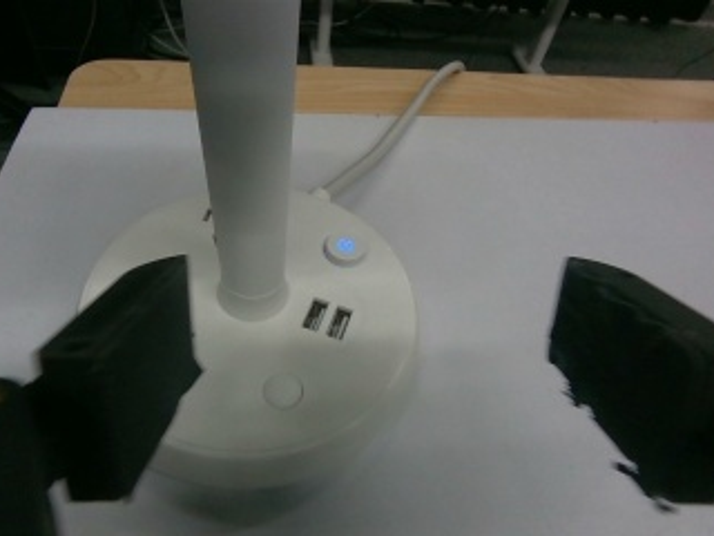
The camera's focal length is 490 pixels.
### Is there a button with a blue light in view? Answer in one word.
Yes

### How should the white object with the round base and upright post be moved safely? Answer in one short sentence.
Grip the upright post firmly, keep it level, and avoid pulling on its cable.

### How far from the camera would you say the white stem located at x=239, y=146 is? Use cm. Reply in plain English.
Depth: 11.3 cm.

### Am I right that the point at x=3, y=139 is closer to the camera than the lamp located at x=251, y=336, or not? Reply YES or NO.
NO

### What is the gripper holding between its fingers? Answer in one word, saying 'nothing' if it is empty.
Nothing

